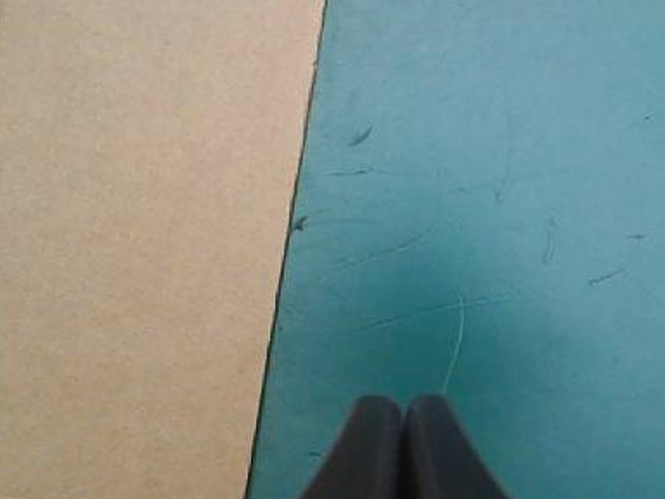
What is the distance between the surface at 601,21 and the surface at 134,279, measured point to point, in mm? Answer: The estimated distance from the surface at 134,279 to the surface at 601,21 is 162 millimeters.
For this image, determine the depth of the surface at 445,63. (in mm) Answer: The scene depth at the surface at 445,63 is 258 millimeters.
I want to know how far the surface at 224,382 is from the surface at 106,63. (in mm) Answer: The surface at 224,382 and the surface at 106,63 are 104 millimeters apart.
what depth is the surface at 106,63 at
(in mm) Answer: The surface at 106,63 has a depth from the camera of 267 millimeters.
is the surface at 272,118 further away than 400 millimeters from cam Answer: no
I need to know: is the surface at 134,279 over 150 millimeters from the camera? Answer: yes
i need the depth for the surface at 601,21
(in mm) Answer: From where the picture was taken, the surface at 601,21 is about 253 millimeters away.
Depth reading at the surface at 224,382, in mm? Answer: The distance between the lens and the surface at 224,382 is 263 millimeters.
